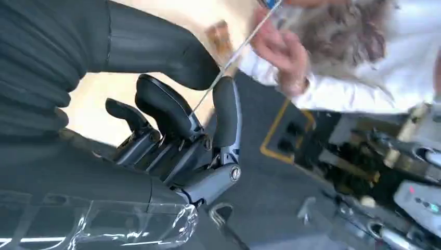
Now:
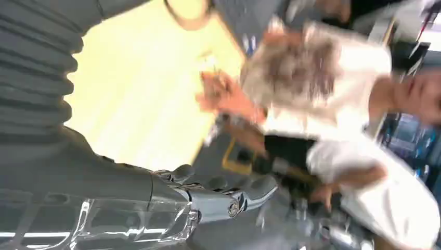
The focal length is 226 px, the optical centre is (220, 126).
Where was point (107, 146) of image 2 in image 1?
[94, 113]
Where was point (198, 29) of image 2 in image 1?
out of view
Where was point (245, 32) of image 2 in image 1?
out of view
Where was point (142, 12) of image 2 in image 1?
out of view
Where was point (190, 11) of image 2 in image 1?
out of view
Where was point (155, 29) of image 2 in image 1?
out of view
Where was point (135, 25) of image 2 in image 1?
out of view
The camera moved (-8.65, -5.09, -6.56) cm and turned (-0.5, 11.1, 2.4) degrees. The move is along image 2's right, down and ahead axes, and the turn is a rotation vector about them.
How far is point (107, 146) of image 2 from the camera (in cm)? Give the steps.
In image 1: (94, 113)
Lens distortion: small
With the camera's turn undone = (94, 113) rotated by (0.5, -11.1, -2.4) degrees = (28, 116)
Shift in x = 28 - 107 = -79 px
Pixels from centre = 28 - 220 = -192 px
Depth = (focal length * move right - pixels from centre * move ahead) / shift = (226 * (-8.65) - (-192) * (-6.56)) / (-79) = (-1954.9 - 1259.52) / (-79) = -3214.42 / (-79) = 40.7 cm
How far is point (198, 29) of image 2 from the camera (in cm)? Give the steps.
In image 1: out of view, so can't triangulate
Depth by eye: about 47.0 cm
